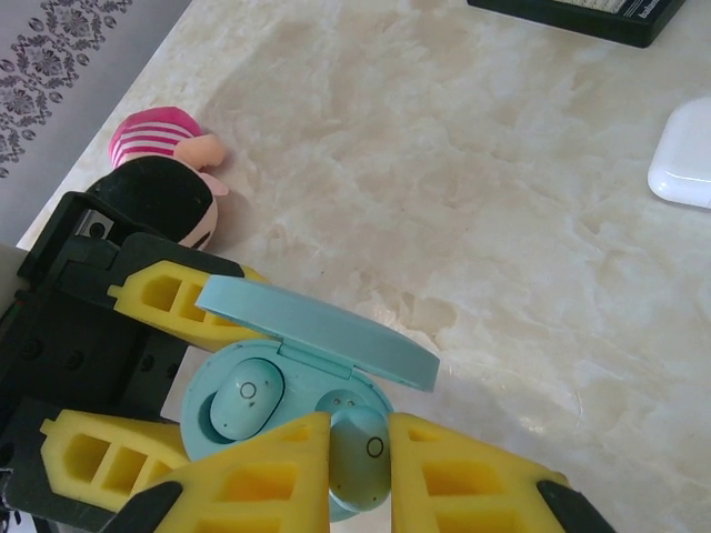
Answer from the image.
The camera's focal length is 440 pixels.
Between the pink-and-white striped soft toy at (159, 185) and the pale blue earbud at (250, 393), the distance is 27.0 centimetres.
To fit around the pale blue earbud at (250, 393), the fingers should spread 1.5 centimetres.
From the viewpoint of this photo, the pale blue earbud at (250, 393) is 11.0 centimetres away.
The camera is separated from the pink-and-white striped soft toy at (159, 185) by 33.0 centimetres.
